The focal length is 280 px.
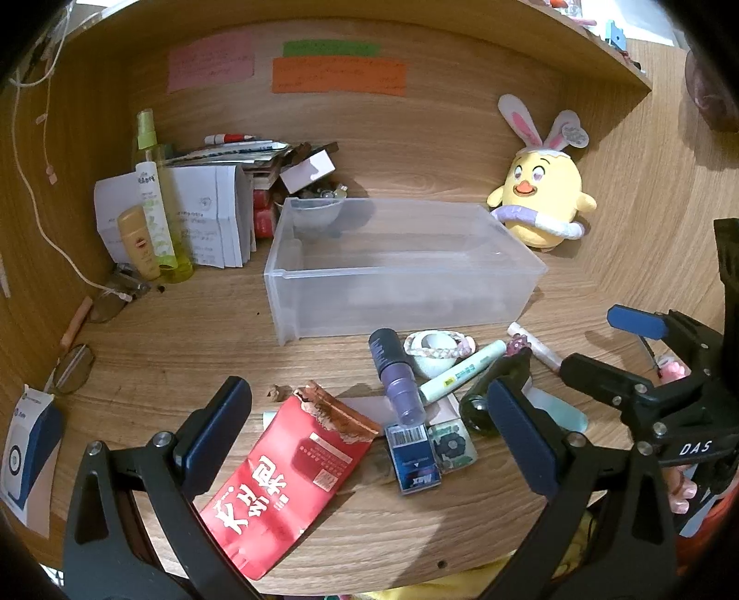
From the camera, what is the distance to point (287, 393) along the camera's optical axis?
20.7 cm

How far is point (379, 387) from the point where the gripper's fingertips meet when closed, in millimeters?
95

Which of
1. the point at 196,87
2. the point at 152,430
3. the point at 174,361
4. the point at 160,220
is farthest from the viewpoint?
the point at 196,87

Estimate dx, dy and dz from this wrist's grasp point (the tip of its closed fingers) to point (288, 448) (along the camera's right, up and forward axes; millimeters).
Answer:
(-45, -50, 8)

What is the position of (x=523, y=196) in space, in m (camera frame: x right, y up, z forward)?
(0.246, 0.162, 0.385)

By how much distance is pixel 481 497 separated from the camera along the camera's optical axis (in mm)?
146

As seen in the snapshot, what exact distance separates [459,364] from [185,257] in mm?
332

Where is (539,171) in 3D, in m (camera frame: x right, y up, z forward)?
(0.268, 0.199, 0.356)

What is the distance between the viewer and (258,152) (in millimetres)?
292

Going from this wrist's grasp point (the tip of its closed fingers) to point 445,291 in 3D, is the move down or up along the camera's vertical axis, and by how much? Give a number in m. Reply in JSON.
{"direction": "up", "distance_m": 0.040}

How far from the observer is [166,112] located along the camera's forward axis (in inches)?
11.65

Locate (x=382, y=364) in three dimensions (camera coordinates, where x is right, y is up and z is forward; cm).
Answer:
(0.9, -4.9, 20.4)

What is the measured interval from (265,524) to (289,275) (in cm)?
16.9

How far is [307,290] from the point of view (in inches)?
8.31

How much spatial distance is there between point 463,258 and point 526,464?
1.131ft

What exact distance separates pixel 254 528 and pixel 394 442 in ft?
0.349

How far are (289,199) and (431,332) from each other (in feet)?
0.733

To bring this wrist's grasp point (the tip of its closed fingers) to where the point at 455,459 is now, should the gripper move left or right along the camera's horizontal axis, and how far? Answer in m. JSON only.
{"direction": "right", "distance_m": 0.057}

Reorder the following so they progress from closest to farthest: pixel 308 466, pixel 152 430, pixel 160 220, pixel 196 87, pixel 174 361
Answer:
1. pixel 308 466
2. pixel 152 430
3. pixel 174 361
4. pixel 160 220
5. pixel 196 87

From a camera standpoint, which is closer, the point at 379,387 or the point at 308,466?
the point at 308,466

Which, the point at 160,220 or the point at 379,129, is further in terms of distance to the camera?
the point at 379,129

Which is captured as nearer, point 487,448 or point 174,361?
point 487,448

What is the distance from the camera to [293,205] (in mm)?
319

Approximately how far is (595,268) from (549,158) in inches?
8.03

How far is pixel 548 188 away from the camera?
35.1 centimetres

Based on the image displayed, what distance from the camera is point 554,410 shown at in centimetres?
18.4

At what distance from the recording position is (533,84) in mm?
345
